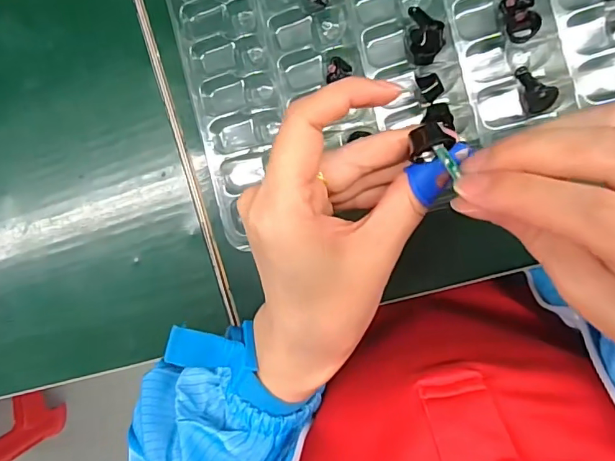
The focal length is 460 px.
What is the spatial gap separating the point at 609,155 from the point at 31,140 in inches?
12.90

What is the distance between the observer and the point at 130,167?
0.298 m

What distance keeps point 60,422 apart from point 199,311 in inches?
40.61

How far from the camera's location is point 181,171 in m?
0.299

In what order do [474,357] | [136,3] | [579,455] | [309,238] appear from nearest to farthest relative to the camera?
[309,238] → [579,455] → [474,357] → [136,3]

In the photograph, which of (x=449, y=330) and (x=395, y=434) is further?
(x=449, y=330)

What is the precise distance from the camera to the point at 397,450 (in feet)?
0.713

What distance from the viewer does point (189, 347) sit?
241 mm

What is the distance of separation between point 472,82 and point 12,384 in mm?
360

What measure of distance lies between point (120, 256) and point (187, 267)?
0.161 ft

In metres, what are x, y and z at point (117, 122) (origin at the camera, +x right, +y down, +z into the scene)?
(-0.132, -0.074, 0.298)

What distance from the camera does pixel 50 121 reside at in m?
0.302

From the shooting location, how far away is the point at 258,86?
0.283 meters

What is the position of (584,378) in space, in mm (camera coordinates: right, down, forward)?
(117, 62, 229)

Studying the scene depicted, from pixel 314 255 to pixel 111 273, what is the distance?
193mm

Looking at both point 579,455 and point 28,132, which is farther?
point 28,132

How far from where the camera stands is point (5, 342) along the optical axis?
319 millimetres

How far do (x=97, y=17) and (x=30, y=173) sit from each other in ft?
0.400

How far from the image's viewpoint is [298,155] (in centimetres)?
17.0

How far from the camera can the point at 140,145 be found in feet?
0.967

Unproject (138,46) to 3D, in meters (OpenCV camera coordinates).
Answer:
(-0.115, -0.125, 0.291)

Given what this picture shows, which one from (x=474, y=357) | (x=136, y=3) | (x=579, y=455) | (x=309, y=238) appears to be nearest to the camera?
(x=309, y=238)

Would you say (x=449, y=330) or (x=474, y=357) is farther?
(x=449, y=330)
